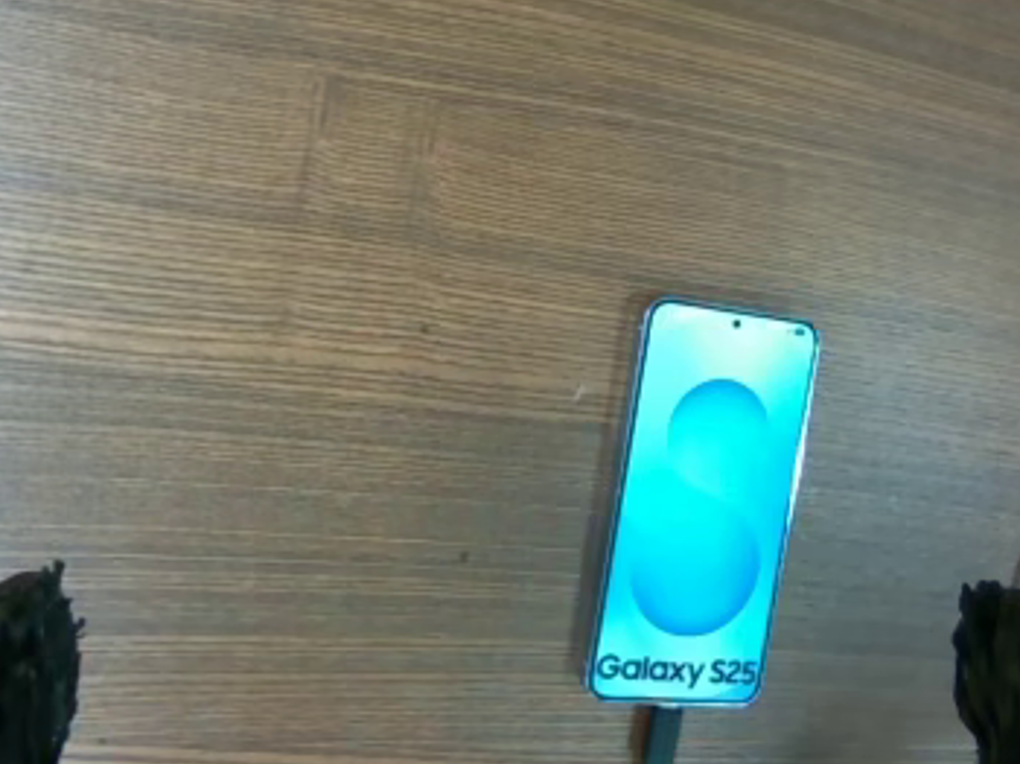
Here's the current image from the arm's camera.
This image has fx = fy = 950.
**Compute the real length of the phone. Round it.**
Estimated 15 cm.

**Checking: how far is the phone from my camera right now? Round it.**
The phone sits about 34 cm away.

